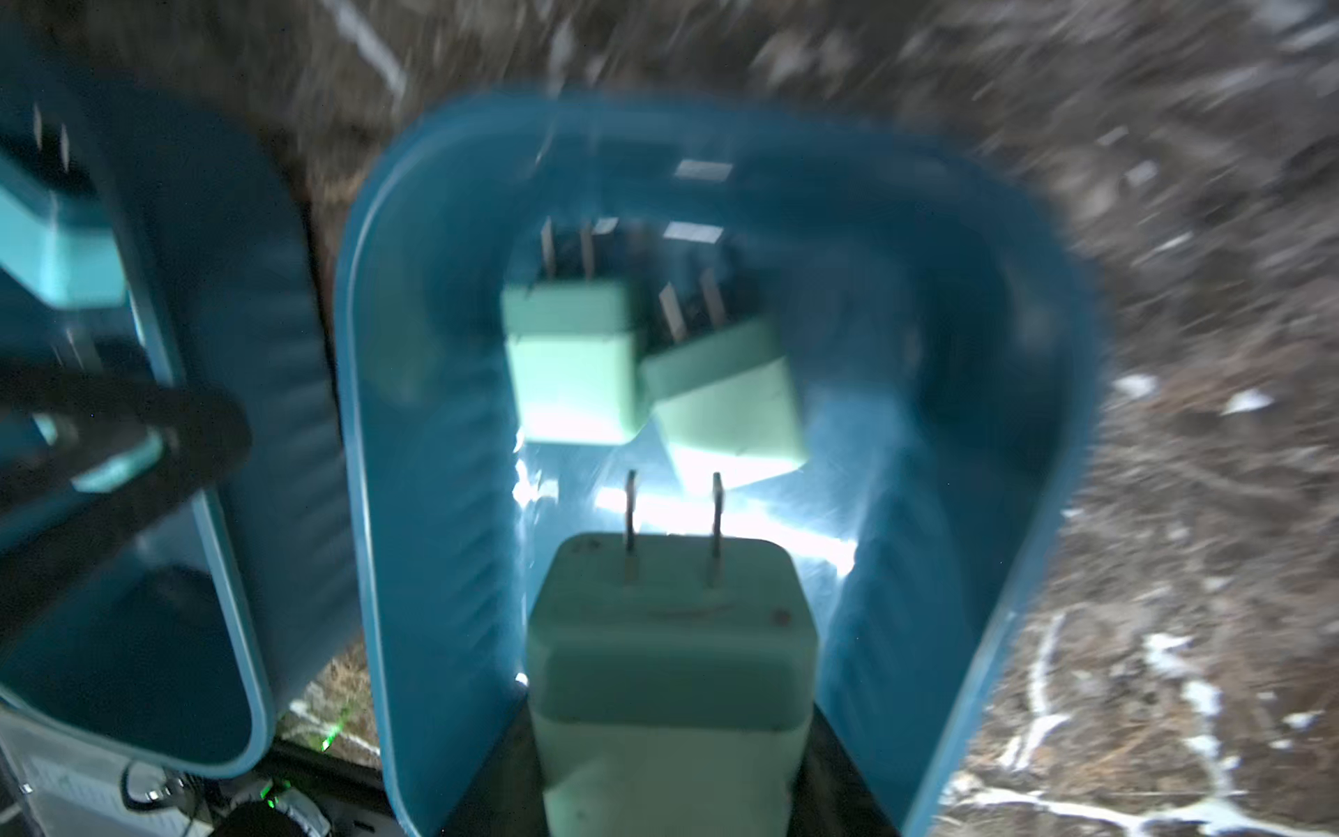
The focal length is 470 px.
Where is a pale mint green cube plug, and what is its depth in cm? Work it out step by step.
Location: (569, 321)
Endpoints: (509, 366), (639, 359)
Apparent size = √((639 - 509)² + (366 - 359)²) = 130 px
Actual size ≈ 4.2 cm
Depth = focal length · actual size / apparent size = 470 · 4.2 / 130 = 15.2 cm
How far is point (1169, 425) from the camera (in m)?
0.142
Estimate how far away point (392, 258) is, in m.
0.114
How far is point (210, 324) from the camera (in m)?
0.139
